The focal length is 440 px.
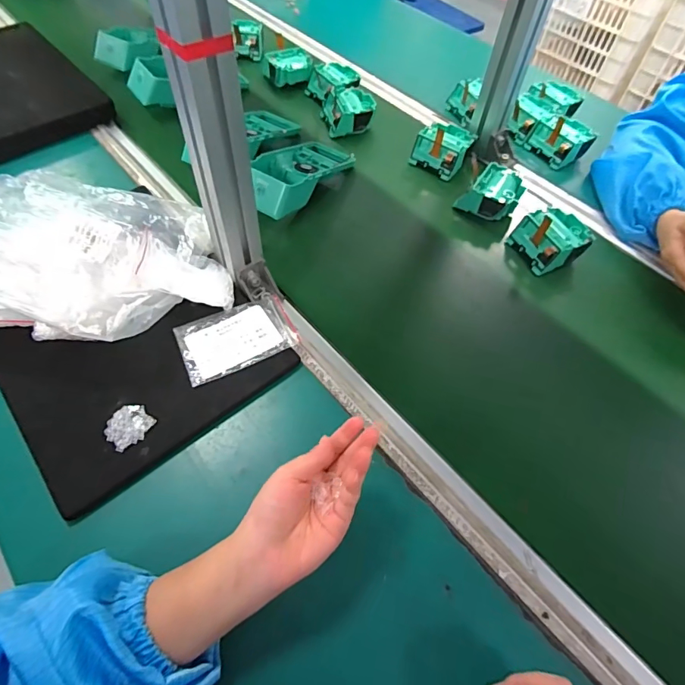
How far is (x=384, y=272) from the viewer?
0.58 m

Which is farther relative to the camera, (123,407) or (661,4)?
(661,4)

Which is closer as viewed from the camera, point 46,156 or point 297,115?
point 46,156

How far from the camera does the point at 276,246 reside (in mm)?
571

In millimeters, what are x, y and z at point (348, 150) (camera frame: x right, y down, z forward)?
(10, -310, 705)

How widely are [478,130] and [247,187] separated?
0.42 m

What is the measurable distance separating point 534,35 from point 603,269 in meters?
0.31

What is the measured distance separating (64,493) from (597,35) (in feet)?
5.45

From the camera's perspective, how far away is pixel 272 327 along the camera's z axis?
47.3 cm

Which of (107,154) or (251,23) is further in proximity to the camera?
(251,23)

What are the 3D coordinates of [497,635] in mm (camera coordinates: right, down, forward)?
(119, 224, 335)

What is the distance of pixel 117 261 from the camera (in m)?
0.46

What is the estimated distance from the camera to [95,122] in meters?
0.68

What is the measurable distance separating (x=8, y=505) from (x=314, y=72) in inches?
29.41

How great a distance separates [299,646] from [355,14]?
1411 millimetres

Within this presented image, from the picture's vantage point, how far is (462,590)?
13.84 inches

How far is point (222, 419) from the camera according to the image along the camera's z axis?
0.43m

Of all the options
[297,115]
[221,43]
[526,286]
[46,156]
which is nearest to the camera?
[221,43]

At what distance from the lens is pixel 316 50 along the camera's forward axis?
88.0 centimetres

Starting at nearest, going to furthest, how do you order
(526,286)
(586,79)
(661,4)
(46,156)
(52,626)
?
(52,626) < (526,286) < (46,156) < (661,4) < (586,79)

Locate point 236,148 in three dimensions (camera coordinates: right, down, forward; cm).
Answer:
(-9.3, -17.0, 38.3)

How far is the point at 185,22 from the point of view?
0.29 metres

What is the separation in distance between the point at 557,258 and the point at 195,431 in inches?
18.57
